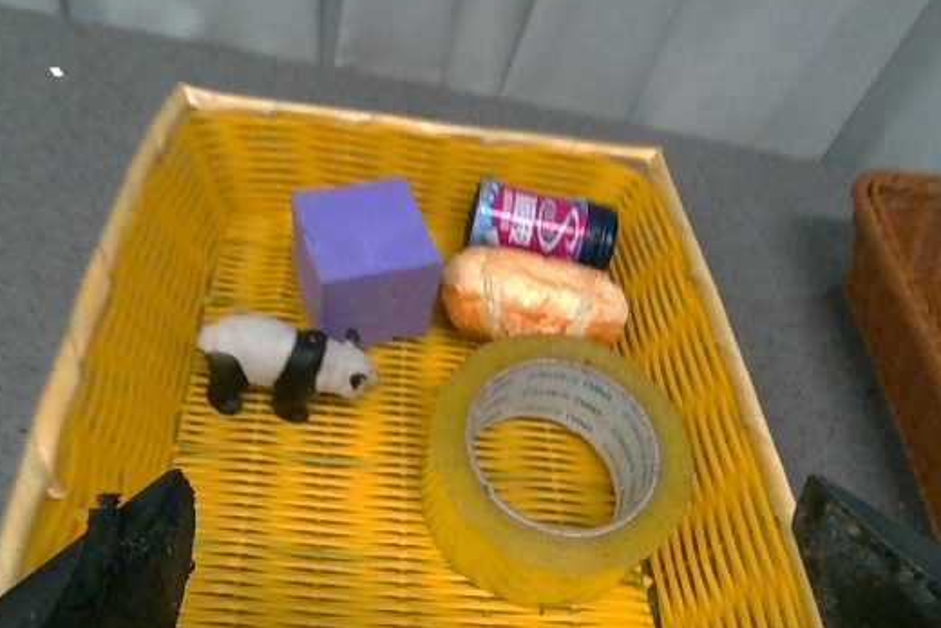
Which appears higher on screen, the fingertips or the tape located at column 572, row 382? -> The tape located at column 572, row 382.
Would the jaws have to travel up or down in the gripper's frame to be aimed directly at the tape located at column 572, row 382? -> Down.
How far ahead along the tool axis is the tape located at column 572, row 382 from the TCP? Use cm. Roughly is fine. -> Roughly 21 centimetres.
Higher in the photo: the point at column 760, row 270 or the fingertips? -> The point at column 760, row 270.
